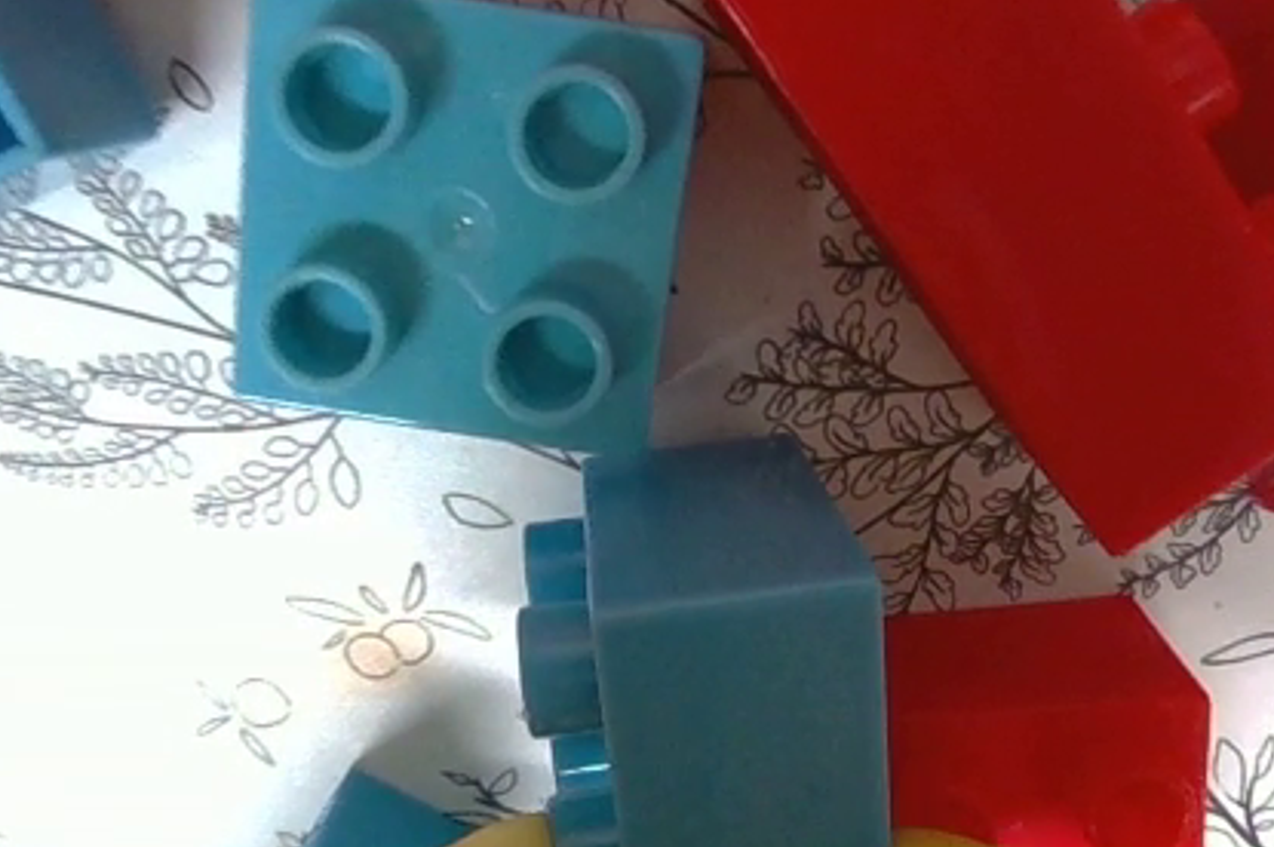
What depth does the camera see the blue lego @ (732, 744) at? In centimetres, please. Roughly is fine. 8 centimetres.
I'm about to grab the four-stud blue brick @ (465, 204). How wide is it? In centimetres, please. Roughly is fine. 3 centimetres.
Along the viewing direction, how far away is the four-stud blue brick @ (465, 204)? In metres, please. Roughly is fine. 0.09 metres.
